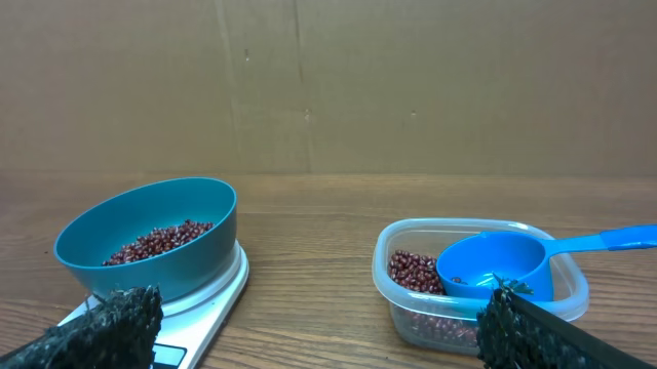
**Along the approach direction, how far is the scale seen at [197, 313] past the fingertips in cm? Tell me briefly.**
16.1 cm ahead.

**The scale is the target. How far do I shift sideways and vertically to align in cm? Answer in a sentence.**
Move 12.2 cm left and 17.2 cm down to align with the scale.

**How deep is the small blue plastic scoop relative to the fingertips, in the gripper's pointing direction in cm? Tell me briefly.**
17.6 cm.

**Could you work out how far sideways the hand needs to shift to line up with the blue bowl seen at [169, 201] in cm? Tell me briefly.**
About 19.4 cm left, I think.

